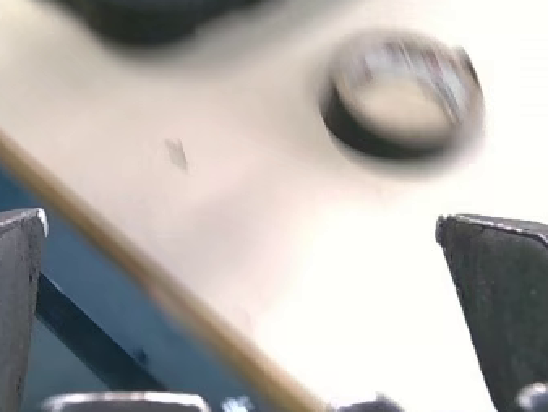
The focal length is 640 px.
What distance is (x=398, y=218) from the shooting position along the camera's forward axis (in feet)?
0.699

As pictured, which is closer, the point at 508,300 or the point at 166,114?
the point at 508,300

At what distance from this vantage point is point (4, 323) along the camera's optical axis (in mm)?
77

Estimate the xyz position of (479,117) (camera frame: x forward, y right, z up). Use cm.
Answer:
(24.0, 7.3, 3.2)

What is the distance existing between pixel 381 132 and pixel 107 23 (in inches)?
4.35

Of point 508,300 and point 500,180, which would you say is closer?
point 508,300

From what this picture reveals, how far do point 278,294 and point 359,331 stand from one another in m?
0.026

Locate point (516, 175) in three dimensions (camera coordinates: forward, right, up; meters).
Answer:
(0.226, 0.081, 0.010)

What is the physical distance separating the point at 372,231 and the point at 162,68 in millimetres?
100

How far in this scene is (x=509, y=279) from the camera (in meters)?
0.087

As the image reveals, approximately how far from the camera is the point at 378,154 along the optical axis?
0.226 meters

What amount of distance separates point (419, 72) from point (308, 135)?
5.3cm

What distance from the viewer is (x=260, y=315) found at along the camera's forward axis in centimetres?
18.6

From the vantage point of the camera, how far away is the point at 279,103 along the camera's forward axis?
23.8cm

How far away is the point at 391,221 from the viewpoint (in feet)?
0.696

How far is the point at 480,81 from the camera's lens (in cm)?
25.1

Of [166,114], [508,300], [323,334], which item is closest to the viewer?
[508,300]
